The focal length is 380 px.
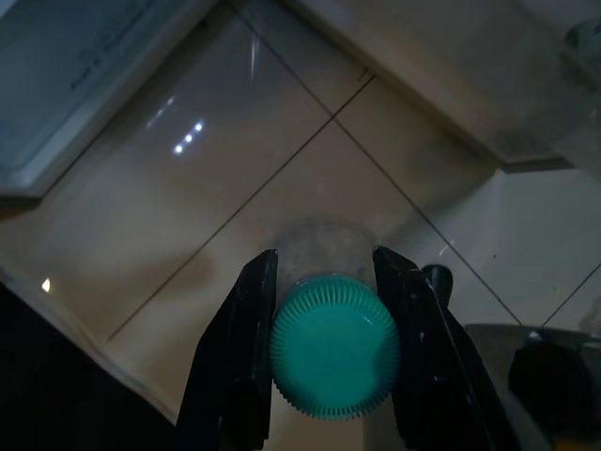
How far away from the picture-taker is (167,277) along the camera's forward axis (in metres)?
0.645

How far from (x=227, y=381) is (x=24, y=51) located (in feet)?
1.429

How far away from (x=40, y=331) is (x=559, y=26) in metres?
0.755

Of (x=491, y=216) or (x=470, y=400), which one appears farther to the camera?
(x=491, y=216)

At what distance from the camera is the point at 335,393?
0.243ft

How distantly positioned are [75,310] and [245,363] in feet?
2.193

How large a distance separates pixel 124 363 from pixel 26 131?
1.280 feet

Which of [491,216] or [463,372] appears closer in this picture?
[463,372]

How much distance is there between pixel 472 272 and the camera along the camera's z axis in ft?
2.329

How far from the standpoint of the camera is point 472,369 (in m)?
0.067

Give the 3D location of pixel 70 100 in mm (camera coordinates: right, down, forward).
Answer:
(-297, -155, 485)

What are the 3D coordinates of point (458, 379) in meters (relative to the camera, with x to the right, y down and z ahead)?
(0.027, 0.027, 0.065)

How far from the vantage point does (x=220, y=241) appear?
0.653m

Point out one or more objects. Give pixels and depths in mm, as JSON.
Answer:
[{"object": "bottle", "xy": [336, 351], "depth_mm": 75}, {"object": "tiled floor", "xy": [282, 188], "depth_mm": 657}]

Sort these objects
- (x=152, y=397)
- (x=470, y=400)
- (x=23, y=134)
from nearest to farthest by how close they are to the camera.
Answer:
(x=470, y=400), (x=23, y=134), (x=152, y=397)

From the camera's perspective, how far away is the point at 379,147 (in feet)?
2.199

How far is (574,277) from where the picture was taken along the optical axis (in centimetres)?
75.1

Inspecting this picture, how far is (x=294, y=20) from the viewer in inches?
24.91
